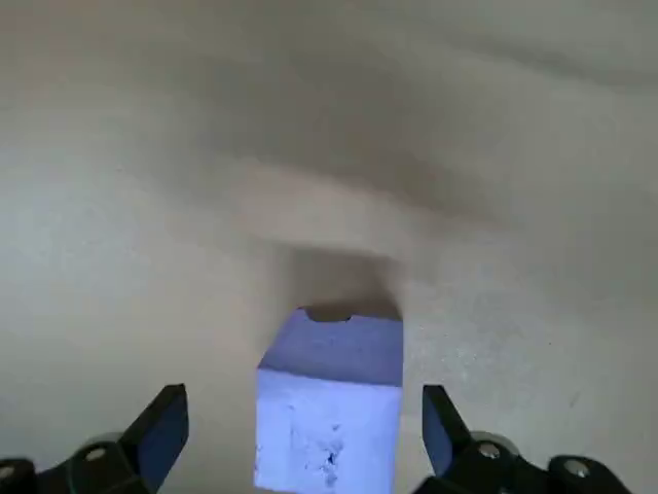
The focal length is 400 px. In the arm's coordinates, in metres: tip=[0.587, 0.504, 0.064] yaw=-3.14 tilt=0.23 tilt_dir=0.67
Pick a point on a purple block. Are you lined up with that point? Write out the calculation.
Purple block: pixel (330, 421)
Going straight down, the gripper lands at: (308, 388)
Error right in the image ≈ 0.011 m
Error up in the image ≈ -0.006 m
Image right, in the arm's axes = (cos(yaw), sin(yaw)) = (cos(-3.14), sin(-3.14)) = (-1.000, -0.002)
Image up, in the arm's axes = (-sin(yaw), cos(yaw)) = (0.002, -1.000)
Move = error right · image right + error up · image up = 0.011 · (-1.000, -0.002) + (-0.006) · (0.002, -1.000) = (-0.011, 0.006) m
New position = tip + move = (0.587, 0.504) + (-0.011, 0.006) = (0.576, 0.510) m
Distance to move = √((-0.011)² + 0.006²) = 0.013 m
Lined up (within 0.02 m)? 0.013 < 0.02, so yes
